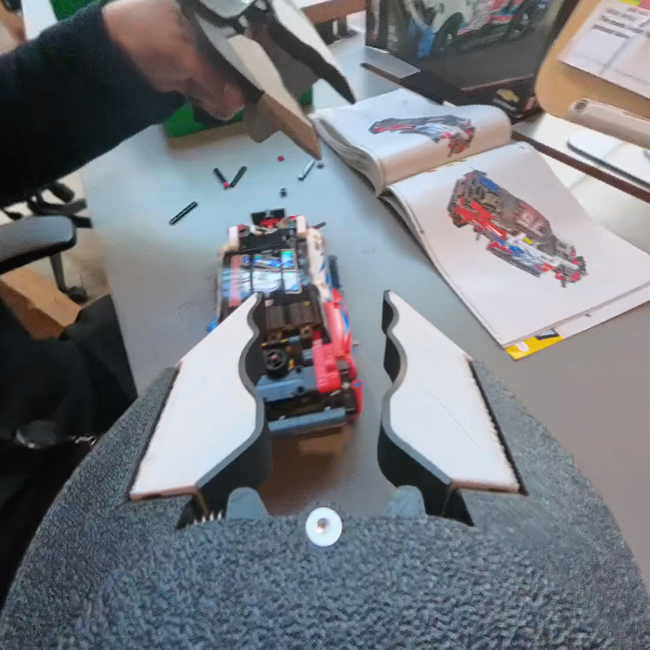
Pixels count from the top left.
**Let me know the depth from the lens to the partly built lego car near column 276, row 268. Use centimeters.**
I'd estimate 27.0 cm.

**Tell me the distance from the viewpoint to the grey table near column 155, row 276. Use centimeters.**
37.0 cm from the camera.

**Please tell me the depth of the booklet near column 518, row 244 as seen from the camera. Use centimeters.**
Around 34.1 cm.

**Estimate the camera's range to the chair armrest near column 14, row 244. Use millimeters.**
It's 417 mm away.

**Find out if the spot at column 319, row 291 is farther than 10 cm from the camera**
Yep

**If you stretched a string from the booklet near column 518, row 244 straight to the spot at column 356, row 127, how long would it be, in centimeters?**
Approximately 29.0 cm.

